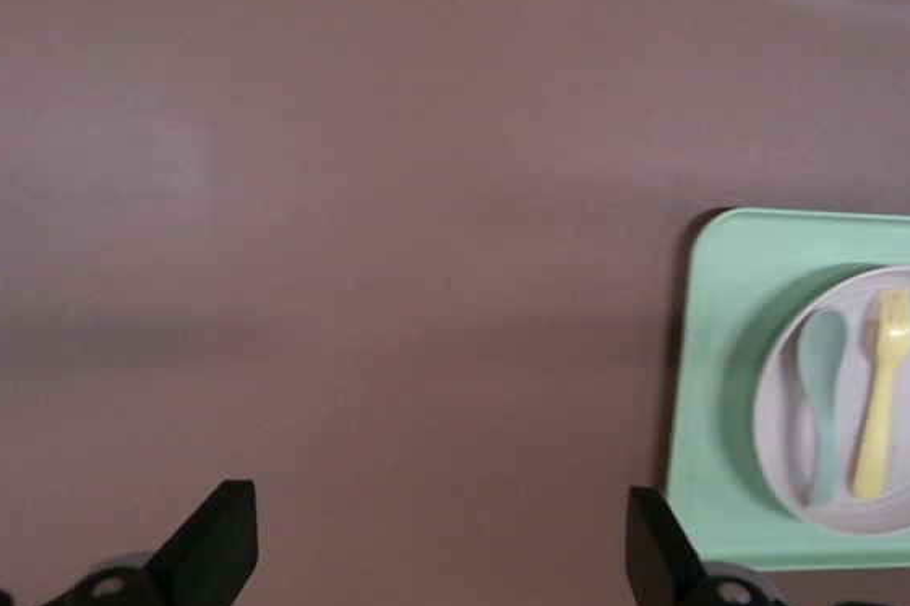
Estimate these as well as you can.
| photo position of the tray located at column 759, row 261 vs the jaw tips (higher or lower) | Higher. |
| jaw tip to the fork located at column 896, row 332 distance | 400 mm. |
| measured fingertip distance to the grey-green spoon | 360 mm. |
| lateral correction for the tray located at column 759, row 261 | Right by 201 mm. |
